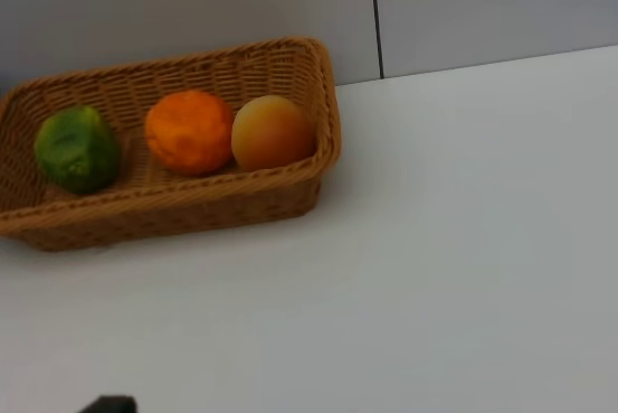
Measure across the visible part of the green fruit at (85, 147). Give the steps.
True size ≈ 6.3 cm
Opposite edges: (42, 169), (113, 134)
Size in the image = sqrt((113 - 42)^2 + (169 - 134)^2) = 79 px
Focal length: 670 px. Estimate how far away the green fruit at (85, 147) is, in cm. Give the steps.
Depth = focal length * true size / size in the image = 670 * 6.3 / 79 = 53.4 cm
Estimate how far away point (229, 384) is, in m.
0.453
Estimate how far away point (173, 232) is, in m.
0.552
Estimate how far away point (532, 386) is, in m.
0.425
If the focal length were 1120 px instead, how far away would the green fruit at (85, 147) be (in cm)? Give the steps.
Depth = focal length * true size / size in the image = 1120 * 6.3 / 79 = 89.3 cm
